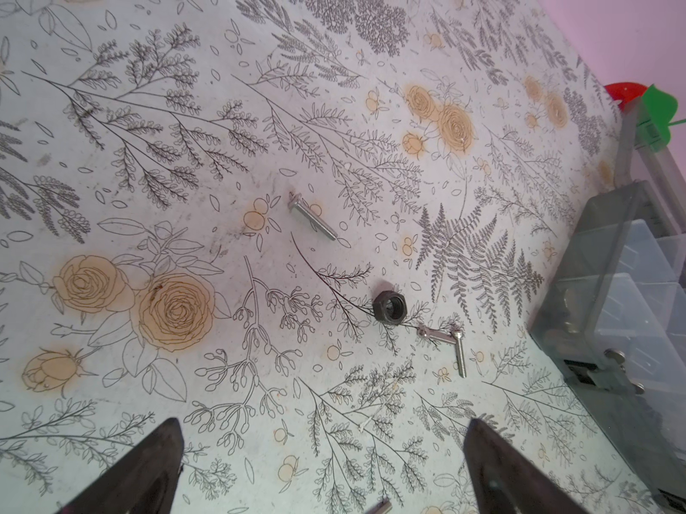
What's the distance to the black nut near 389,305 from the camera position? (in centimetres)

~20.5 centimetres

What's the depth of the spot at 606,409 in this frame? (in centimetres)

~26.9 centimetres

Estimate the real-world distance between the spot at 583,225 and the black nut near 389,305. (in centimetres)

~25.5 centimetres

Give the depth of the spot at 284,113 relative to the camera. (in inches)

~7.7 inches

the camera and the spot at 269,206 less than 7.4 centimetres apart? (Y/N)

N

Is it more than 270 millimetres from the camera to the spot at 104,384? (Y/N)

N

